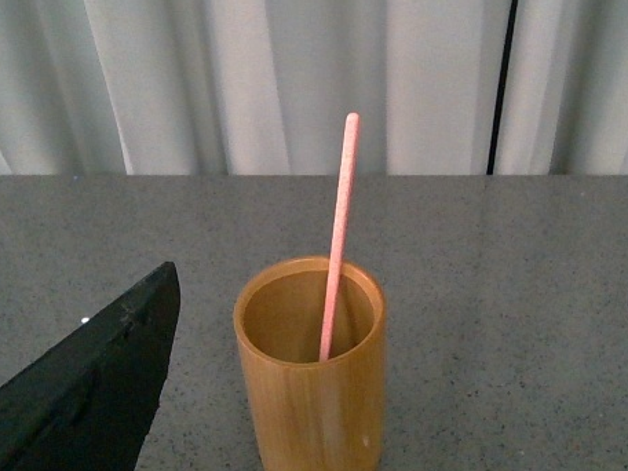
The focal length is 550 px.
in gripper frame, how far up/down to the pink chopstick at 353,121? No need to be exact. Down by 7 cm.
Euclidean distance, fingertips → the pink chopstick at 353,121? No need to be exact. 21 cm.
